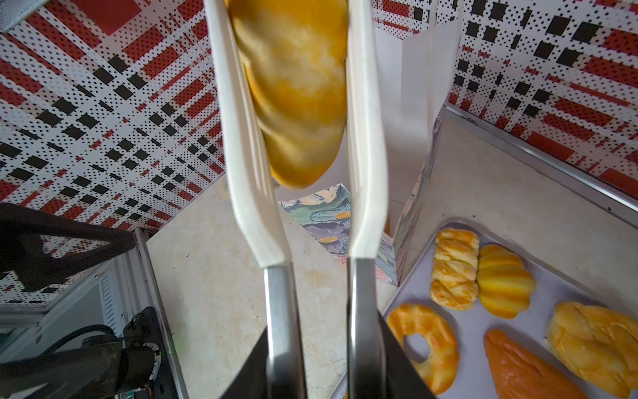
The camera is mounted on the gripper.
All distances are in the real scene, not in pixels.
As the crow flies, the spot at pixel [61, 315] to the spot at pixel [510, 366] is 91.2 cm.
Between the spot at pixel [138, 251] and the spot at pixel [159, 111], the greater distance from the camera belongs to the spot at pixel [138, 251].
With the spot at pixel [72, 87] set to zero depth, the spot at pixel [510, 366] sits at -10.1 cm.
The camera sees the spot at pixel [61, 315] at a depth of 54.3 cm.
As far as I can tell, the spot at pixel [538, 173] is 38.4 cm from the camera.
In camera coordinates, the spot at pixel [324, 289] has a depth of 40.3 cm.
